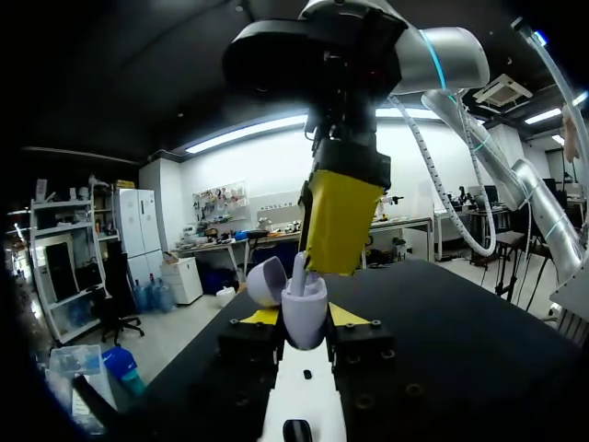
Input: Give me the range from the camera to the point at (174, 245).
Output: 2.936 meters
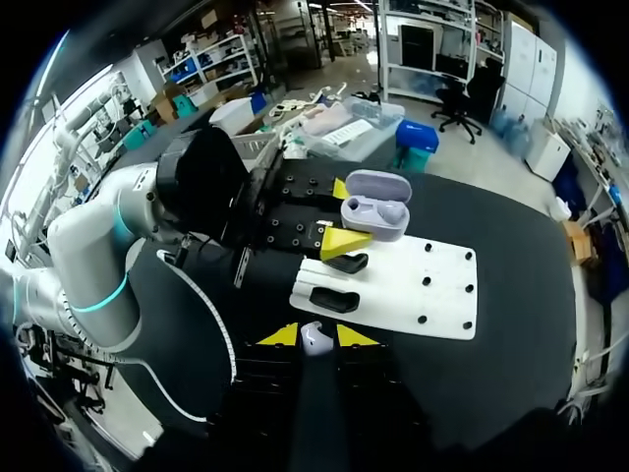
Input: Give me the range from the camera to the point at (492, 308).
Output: 0.247 meters
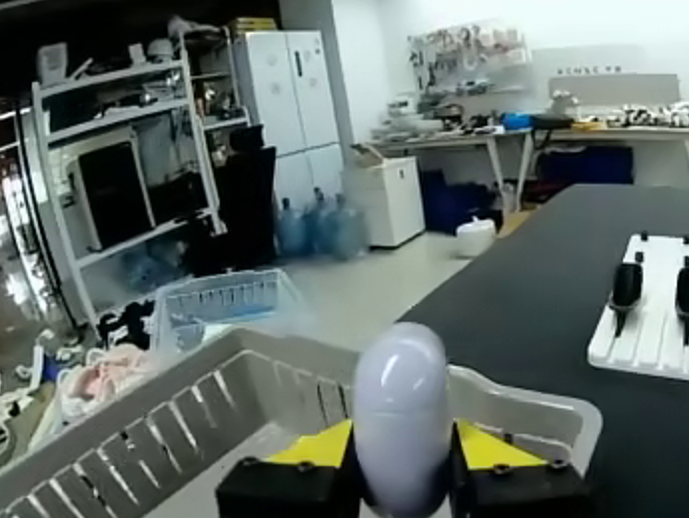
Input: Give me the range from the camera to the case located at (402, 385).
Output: 0.087 meters
